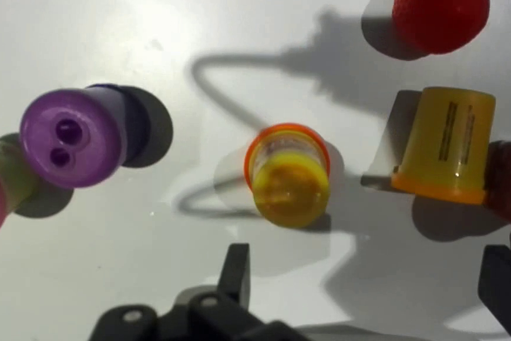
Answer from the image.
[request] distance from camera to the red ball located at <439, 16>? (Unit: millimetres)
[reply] Looks like 203 millimetres.
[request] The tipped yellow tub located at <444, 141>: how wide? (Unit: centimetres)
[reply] 4.0 centimetres or so.
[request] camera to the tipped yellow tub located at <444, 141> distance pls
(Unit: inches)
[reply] Somewhere near 8.6 inches.
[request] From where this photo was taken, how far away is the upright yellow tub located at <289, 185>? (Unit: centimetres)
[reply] About 20.2 centimetres from the camera.
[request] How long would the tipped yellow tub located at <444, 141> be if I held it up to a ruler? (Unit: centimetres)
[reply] Maybe 5.7 centimetres.
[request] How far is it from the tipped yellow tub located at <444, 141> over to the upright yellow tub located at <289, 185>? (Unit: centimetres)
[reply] Close to 8.4 centimetres.
